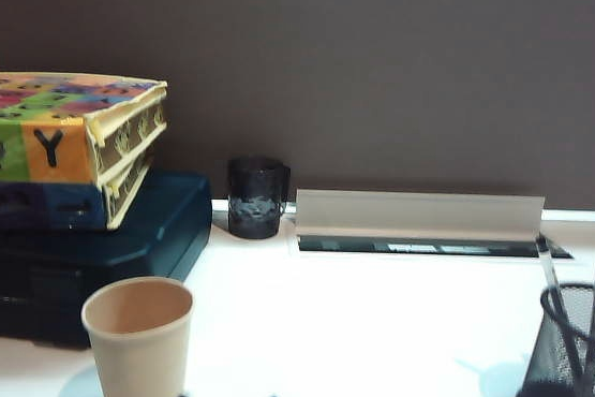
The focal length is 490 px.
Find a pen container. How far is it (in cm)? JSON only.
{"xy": [555, 396], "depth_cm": 35.9}
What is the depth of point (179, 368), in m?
0.344
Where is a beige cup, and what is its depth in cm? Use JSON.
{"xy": [135, 319], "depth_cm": 37.4}
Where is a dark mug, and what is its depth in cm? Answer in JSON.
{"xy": [257, 179], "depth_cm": 64.4}
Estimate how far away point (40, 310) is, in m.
0.426
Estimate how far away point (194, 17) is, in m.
0.628
